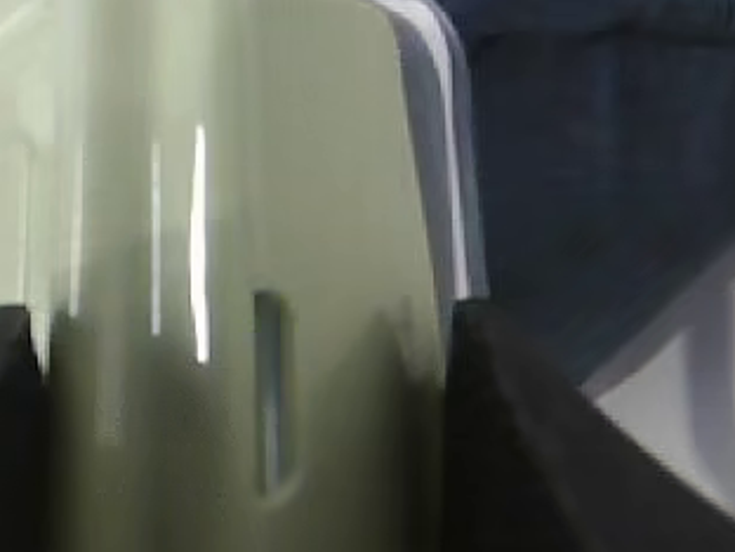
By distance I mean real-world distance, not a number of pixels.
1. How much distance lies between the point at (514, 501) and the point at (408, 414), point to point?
1.7 centimetres
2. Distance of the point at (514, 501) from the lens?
9.4 centimetres
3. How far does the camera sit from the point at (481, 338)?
10.9 centimetres
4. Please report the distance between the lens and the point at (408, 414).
10.9 centimetres
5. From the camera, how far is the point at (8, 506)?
9.9 centimetres
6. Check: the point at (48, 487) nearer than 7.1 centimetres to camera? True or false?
False
